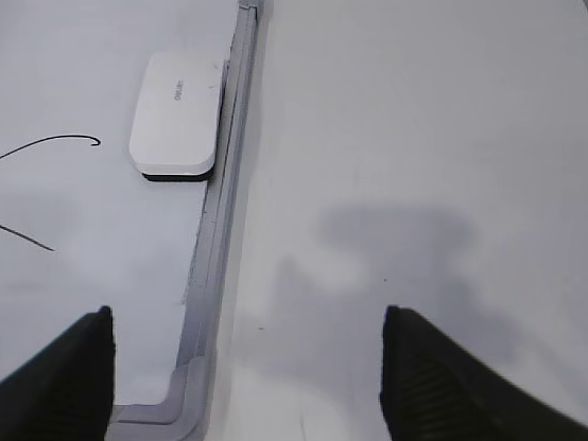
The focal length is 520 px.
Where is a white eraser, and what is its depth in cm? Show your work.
Pixel: (174, 137)
Edge pixels: (136, 111), (217, 120)
Size in the image = √((217 − 136)² + (120 − 111)²) = 81 px
True size ≈ 6.1 cm
Depth = focal length × true size / size in the image = 520 × 6.1 / 81 = 39.2 cm
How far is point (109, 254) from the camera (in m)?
0.349
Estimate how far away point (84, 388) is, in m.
0.099
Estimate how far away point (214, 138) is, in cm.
37.1
